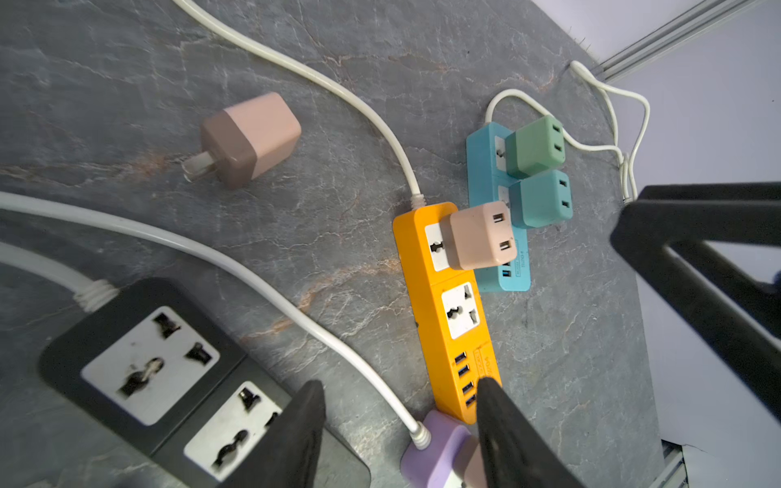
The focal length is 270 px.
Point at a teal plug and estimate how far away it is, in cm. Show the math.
Position in the image: (541, 195)
Endpoints: (536, 174), (543, 225)
Apparent size = √((543 - 536)² + (225 - 174)²) = 51 px
True size ≈ 4.4 cm
Distance = focal length · true size / apparent size = 270 · 4.4 / 51 = 23.3 cm
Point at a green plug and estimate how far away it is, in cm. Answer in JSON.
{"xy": [535, 143], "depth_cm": 25.3}
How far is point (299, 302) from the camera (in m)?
0.182
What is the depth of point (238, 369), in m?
0.134
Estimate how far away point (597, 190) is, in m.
0.464
